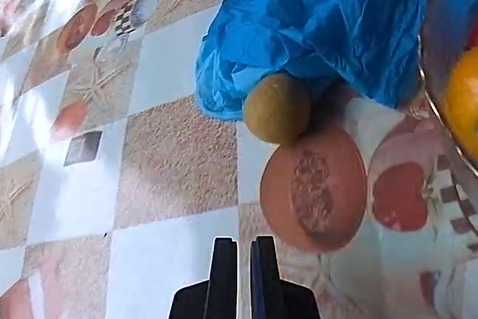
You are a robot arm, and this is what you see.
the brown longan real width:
2.5 cm
